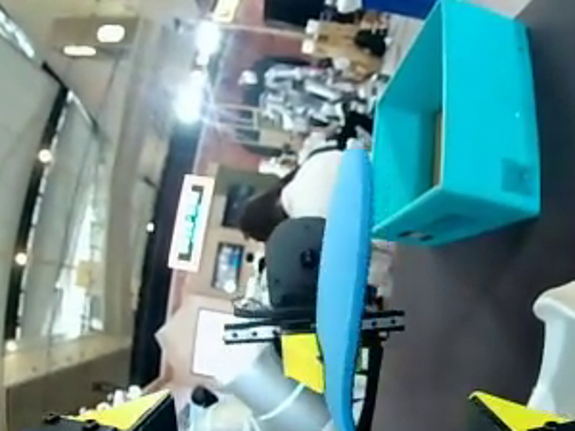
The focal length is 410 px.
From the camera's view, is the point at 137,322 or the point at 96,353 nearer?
the point at 96,353

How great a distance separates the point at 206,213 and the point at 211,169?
78.1 cm

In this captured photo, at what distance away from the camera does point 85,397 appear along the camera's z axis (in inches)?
236.67

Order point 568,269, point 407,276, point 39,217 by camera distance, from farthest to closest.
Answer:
point 39,217 > point 407,276 > point 568,269

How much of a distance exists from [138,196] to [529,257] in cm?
708.0

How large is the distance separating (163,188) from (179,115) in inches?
52.12

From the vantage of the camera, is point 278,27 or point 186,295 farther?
point 186,295

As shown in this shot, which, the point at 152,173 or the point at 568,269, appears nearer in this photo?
the point at 568,269

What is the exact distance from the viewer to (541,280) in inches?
15.65

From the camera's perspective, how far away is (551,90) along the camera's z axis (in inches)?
16.48

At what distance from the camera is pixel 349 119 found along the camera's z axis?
4.364 meters

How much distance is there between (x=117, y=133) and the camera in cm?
655.1

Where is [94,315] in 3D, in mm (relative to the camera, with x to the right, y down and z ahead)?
(-3498, 1704, 6530)

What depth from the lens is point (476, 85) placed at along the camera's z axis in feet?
1.463

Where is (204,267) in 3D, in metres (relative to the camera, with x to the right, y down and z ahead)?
(-1.487, 0.899, 7.037)

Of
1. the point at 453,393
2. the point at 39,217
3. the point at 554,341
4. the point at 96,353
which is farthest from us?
the point at 96,353

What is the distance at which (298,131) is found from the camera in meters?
4.759

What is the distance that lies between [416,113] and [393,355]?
0.551 m

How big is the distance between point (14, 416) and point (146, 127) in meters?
5.115

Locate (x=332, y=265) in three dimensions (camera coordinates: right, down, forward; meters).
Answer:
(0.022, 0.024, 0.197)

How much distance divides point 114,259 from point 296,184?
6278 mm

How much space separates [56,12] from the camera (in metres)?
5.370

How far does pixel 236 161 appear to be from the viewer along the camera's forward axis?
6953mm
